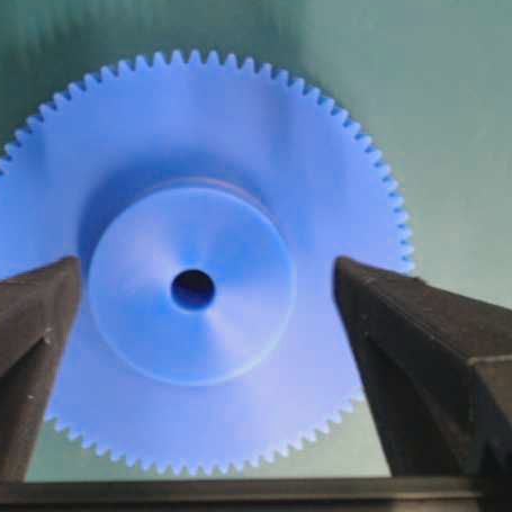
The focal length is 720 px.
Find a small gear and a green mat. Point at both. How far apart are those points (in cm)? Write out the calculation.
Small gear: pixel (188, 272), depth ≈ 19.6 cm
Green mat: pixel (468, 107), depth ≈ 20.9 cm
Difference in the image plane ≈ 9.4 cm
Depth difference = 20.9 - 19.6 = 1.3 cm
Total distance = √(difference in the image plane² + depth difference²) = √(9.4² + 1.3²) = 9.5 cm
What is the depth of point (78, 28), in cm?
20.1
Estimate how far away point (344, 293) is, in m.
0.158
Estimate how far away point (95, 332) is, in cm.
20.0
